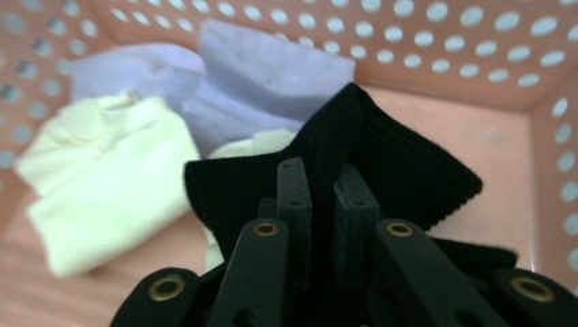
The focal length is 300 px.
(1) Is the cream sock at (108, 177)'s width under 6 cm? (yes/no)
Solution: No.
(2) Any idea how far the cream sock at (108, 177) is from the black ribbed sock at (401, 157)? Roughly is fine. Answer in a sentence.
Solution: Between the cream sock at (108, 177) and the black ribbed sock at (401, 157), the distance is 13 cm.
